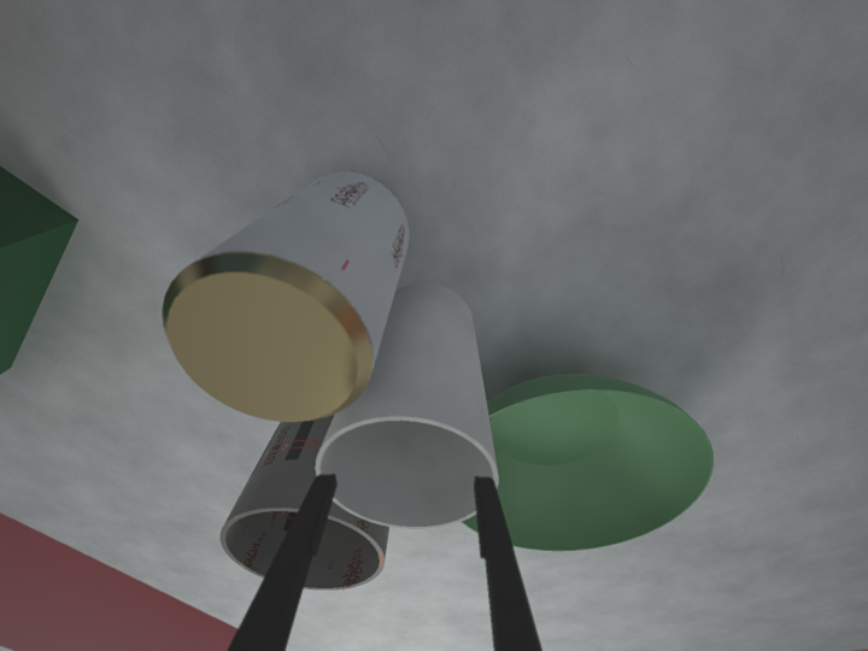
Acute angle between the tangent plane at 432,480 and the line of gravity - 2 degrees
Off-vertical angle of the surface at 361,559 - 1 degree
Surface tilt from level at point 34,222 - 90 degrees
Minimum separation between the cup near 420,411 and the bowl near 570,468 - 0.9 cm
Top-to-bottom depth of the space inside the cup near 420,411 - 11.5 cm
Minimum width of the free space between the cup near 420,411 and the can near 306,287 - 0.7 cm
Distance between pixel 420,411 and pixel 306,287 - 6.2 cm
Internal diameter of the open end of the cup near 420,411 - 7.2 cm
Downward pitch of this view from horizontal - 57 degrees
